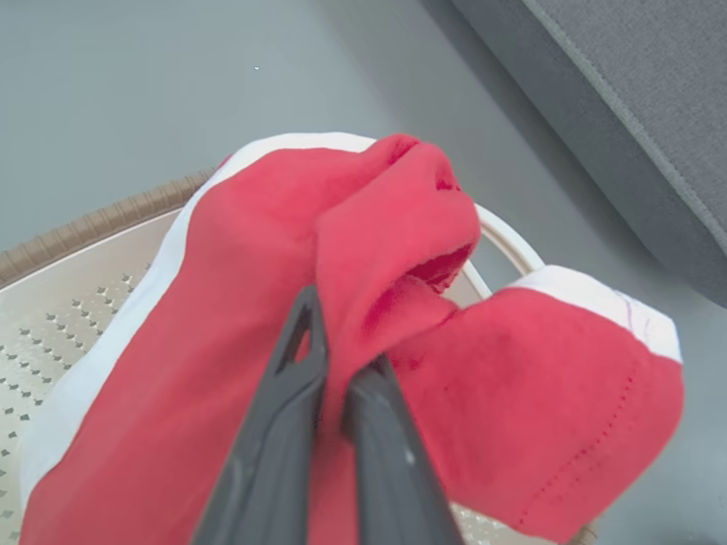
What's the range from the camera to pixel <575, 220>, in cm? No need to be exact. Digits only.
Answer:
49
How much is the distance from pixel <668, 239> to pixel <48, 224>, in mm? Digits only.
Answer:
473
